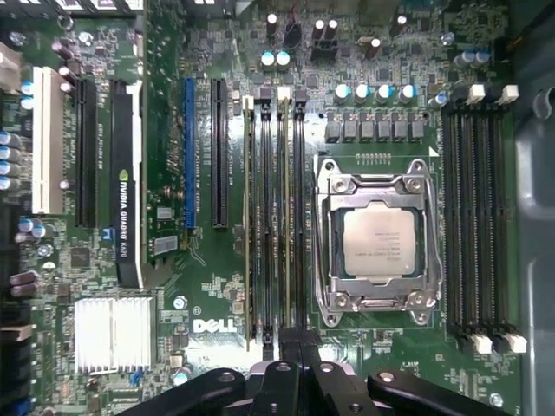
From the viewpoint of this photo, the silver heatsink at pixel (x=112, y=333) is 20 cm away.
As the crow flies, the processor socket at pixel (x=377, y=243) to the silver heatsink at pixel (x=112, y=333) is 16 cm.
From the camera's viewpoint, the closer of the black graphics card at pixel (x=126, y=191) and the surface at (x=193, y=20) is the black graphics card at pixel (x=126, y=191).
